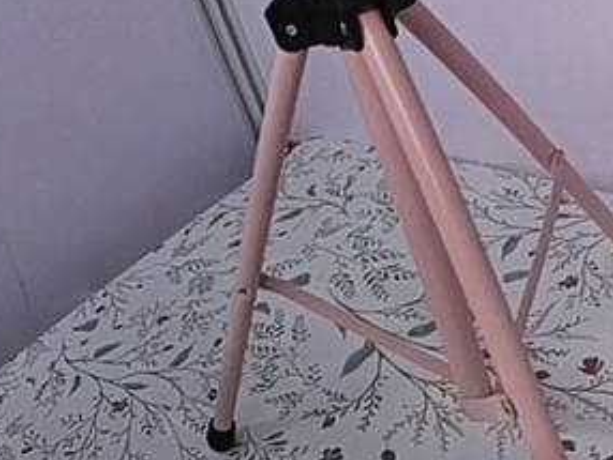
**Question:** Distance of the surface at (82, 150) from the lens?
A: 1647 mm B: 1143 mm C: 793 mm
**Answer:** C

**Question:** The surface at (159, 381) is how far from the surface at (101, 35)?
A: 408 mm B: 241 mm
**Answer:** A

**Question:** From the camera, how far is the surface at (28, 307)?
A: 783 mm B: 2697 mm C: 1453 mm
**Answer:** A

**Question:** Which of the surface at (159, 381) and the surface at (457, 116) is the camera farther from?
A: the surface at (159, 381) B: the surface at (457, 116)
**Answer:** B

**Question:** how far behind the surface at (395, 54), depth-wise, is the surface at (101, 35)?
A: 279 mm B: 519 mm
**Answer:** B

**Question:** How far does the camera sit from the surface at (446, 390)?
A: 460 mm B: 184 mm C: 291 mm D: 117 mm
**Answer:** A

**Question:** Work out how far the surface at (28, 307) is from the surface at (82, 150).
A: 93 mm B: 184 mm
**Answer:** B

